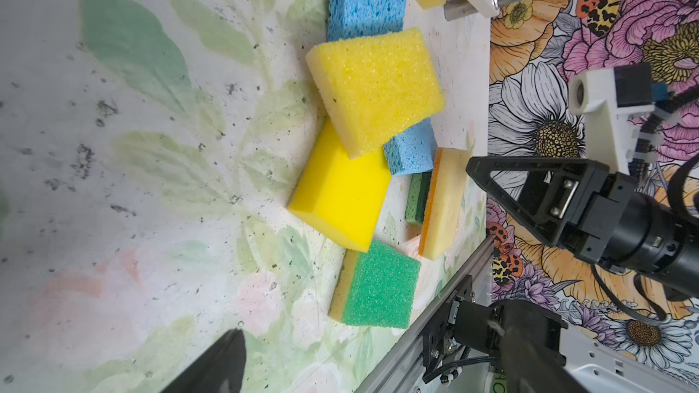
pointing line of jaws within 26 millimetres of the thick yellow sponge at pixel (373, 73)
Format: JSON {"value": false}
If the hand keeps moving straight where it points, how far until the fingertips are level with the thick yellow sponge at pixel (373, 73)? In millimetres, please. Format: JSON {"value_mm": 145}
